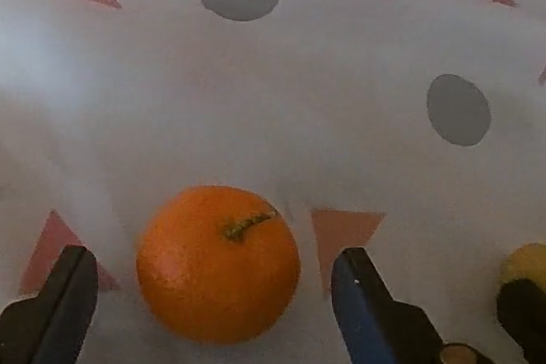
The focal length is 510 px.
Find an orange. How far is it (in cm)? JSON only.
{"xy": [219, 259], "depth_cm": 10.3}
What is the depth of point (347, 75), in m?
0.182
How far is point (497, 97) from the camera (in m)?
0.193
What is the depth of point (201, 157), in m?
0.151
